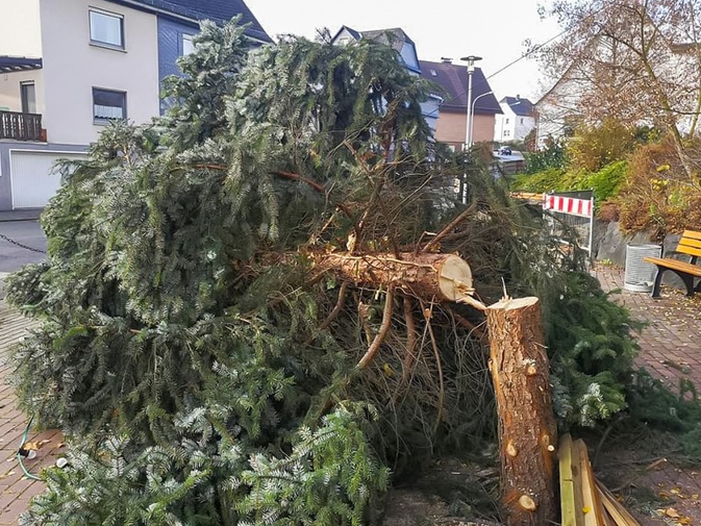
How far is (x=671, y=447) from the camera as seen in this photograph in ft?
13.3

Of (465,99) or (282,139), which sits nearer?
(282,139)

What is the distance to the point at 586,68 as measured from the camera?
536 inches

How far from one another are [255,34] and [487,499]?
25.5 meters

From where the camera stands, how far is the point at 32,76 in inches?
841

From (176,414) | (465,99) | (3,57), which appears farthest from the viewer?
(465,99)

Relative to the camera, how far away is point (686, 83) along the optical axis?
11.7 metres

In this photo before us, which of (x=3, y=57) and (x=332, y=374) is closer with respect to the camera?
(x=332, y=374)

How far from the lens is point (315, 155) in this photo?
466 cm

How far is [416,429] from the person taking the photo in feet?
12.5

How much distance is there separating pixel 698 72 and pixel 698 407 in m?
9.26

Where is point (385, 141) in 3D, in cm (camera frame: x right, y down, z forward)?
(28, -96, 501)

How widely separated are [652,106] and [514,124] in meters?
65.8

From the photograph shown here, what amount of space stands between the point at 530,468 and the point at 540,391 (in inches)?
15.0

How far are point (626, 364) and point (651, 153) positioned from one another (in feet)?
33.7

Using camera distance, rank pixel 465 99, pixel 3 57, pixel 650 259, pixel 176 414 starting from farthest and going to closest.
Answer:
pixel 465 99 > pixel 3 57 > pixel 650 259 > pixel 176 414

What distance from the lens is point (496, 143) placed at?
5078mm

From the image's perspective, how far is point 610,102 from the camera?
1205 centimetres

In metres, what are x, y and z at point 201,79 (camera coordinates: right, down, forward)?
(-1.37, -1.69, 5.87)

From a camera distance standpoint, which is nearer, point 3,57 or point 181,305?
point 181,305

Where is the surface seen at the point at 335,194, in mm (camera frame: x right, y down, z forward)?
(-99, -466, 4327)

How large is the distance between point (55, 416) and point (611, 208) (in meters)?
11.7

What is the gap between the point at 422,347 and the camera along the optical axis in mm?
3792
